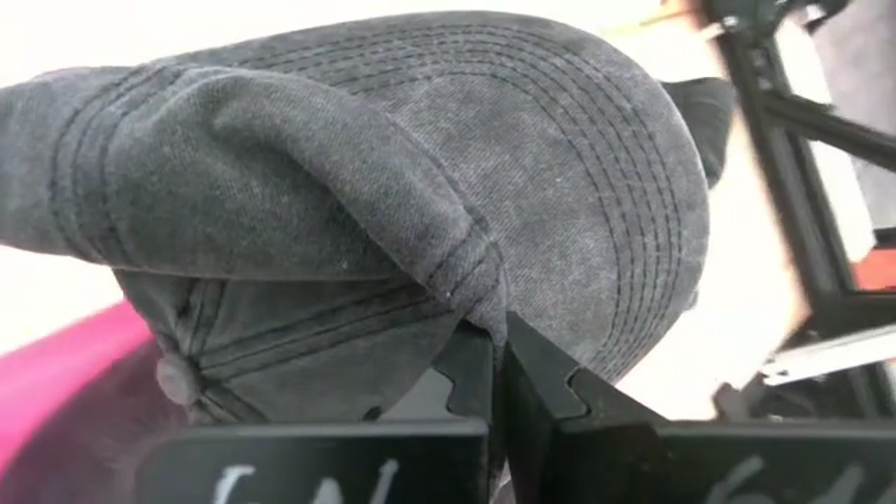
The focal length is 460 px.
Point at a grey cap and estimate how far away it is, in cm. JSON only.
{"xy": [340, 186], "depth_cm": 8.7}
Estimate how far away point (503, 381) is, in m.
0.09
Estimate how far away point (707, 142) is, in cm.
34.7
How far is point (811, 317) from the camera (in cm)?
48.8
